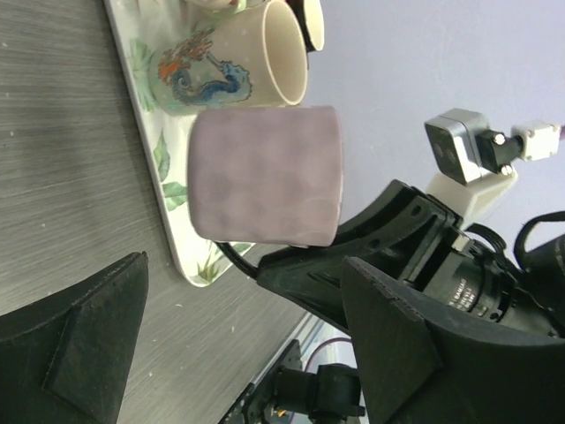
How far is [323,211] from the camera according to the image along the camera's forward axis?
0.213 m

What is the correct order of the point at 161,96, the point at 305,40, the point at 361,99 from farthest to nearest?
1. the point at 361,99
2. the point at 305,40
3. the point at 161,96

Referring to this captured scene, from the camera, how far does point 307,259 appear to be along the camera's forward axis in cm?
25.3

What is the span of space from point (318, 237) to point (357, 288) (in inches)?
3.70

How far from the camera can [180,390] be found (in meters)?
0.412

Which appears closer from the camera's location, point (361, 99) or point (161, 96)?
point (161, 96)

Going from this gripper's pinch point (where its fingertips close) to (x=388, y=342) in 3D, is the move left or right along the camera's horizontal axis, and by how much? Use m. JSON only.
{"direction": "right", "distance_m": 0.043}

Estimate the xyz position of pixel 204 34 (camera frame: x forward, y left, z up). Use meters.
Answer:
(0.343, 0.072, 0.162)

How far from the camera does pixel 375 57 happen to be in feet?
2.392

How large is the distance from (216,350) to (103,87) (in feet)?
1.096

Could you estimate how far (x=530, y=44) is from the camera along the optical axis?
0.638 metres

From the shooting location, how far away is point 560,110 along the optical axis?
64.5 centimetres

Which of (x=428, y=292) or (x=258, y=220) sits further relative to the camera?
(x=428, y=292)

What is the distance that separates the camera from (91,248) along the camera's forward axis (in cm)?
31.4

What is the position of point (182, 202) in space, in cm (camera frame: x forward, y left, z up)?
(42.1, 11.3, 1.0)

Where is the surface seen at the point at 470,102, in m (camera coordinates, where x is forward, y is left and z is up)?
(0.689, -0.323, 0.191)

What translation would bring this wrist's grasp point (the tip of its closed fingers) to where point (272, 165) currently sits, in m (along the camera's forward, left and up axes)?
(0.060, -0.010, 0.044)

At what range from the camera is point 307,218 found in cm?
21.4

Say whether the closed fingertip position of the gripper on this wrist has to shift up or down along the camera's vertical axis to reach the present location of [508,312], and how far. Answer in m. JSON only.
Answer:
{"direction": "down", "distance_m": 0.046}

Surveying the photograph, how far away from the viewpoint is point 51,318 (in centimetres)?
7.8

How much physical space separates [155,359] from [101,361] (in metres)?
0.314

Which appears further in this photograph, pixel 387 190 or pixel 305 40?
pixel 305 40

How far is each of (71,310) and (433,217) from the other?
206 millimetres

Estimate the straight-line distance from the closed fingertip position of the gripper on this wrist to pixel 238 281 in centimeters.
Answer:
39.5

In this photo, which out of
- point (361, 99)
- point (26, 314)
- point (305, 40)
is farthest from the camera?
point (361, 99)

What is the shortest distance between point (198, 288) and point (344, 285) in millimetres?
334

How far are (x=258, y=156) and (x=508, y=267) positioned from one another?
187mm
